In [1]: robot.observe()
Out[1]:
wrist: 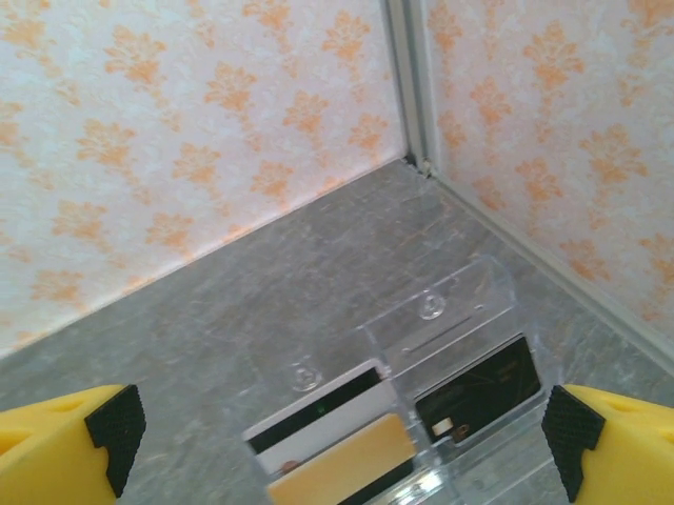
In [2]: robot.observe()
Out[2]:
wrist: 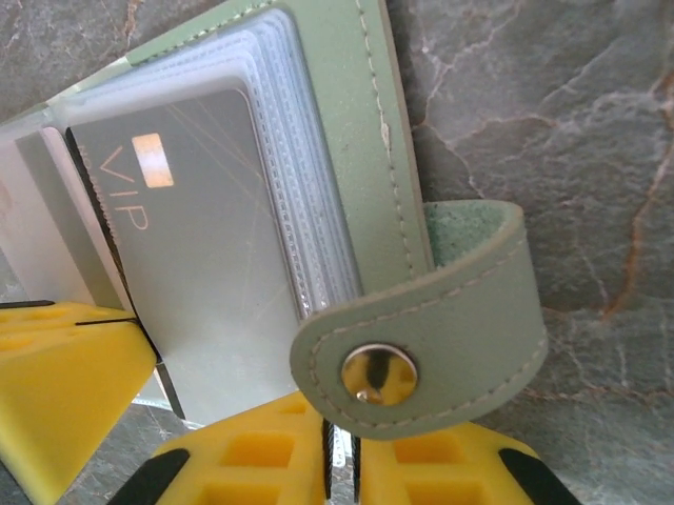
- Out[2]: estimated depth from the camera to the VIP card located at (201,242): 0.095m.
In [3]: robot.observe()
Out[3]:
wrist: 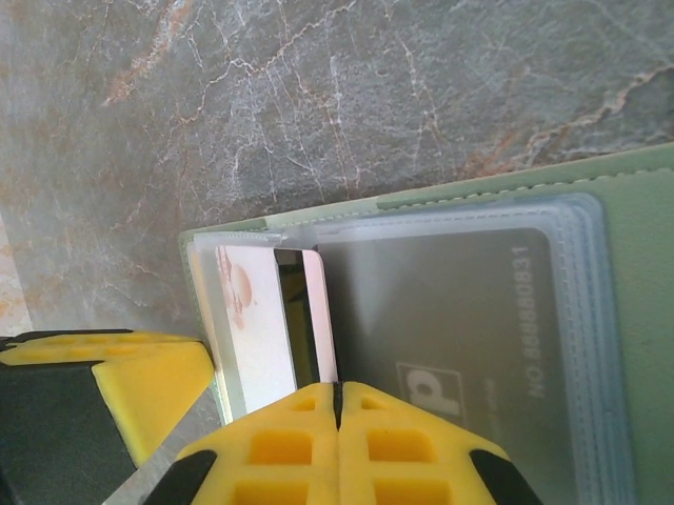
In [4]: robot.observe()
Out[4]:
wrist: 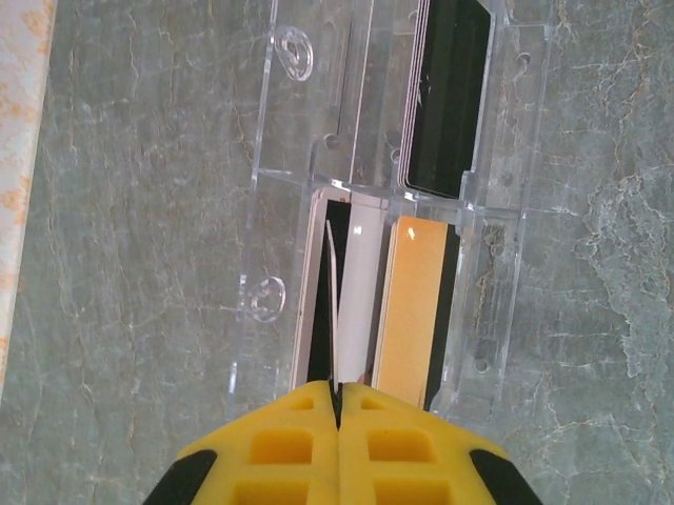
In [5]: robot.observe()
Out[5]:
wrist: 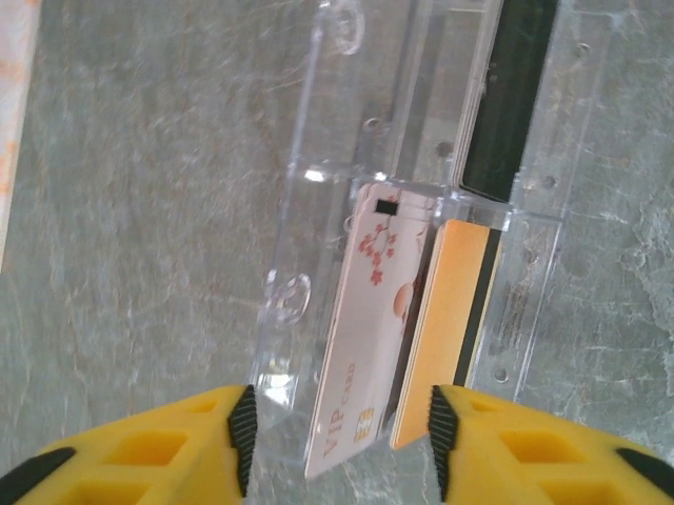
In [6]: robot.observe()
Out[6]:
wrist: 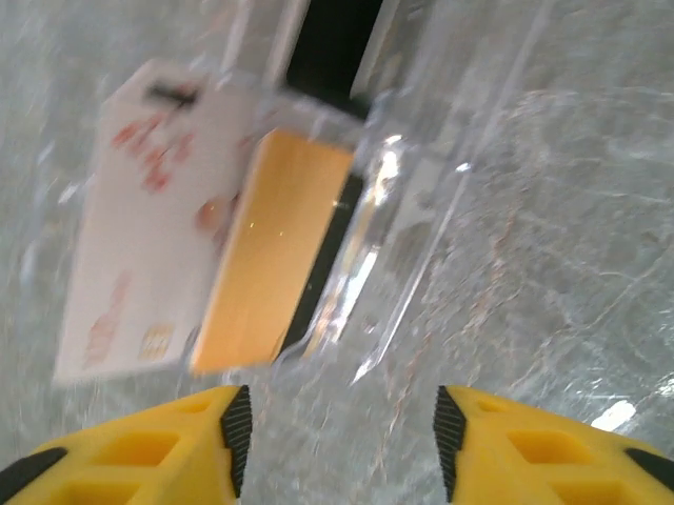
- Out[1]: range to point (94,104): 0.400m.
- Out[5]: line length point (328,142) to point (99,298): 0.189m.
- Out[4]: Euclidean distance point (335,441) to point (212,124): 0.247m.
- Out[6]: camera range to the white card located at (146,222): 0.120m.
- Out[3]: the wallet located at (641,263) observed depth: 0.064m.
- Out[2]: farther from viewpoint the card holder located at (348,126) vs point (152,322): Point (152,322).
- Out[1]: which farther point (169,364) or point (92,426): Point (169,364).
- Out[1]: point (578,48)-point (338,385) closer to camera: Point (338,385).
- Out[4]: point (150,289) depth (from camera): 0.286m.
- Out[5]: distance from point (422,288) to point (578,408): 0.117m.
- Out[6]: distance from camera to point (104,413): 0.268m.
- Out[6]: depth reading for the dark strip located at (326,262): 0.161m.
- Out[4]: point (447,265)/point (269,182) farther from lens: Point (269,182).
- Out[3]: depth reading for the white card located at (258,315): 0.118m.
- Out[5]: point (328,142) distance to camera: 0.228m.
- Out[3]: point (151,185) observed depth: 0.176m.
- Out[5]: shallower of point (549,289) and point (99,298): Point (549,289).
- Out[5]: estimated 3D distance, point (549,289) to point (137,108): 0.264m.
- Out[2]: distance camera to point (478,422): 0.086m.
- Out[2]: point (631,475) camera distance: 0.075m.
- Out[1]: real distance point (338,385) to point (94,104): 0.364m.
